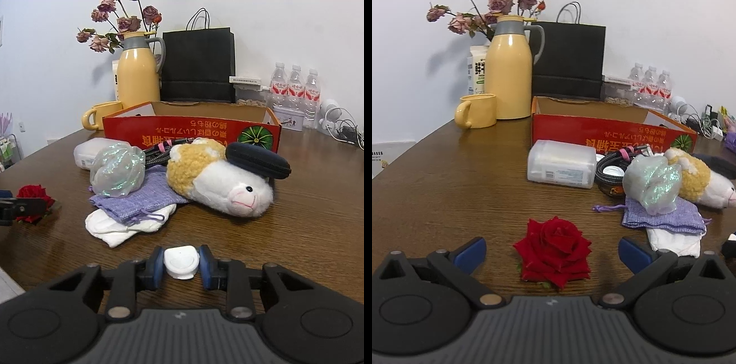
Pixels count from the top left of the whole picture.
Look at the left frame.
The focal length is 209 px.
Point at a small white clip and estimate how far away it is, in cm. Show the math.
Location: (180, 261)
Edge pixels: (180, 246), (184, 279)
Apparent size = sqrt((184 - 180)^2 + (279 - 246)^2) = 33 px
True size: about 2.6 cm
Distance from the camera = focal length * true size / apparent size = 209 * 2.6 / 33 = 16.5 cm
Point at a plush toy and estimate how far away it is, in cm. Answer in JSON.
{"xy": [219, 179], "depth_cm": 19.8}
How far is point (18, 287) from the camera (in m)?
0.133
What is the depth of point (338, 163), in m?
0.355
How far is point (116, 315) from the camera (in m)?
0.055
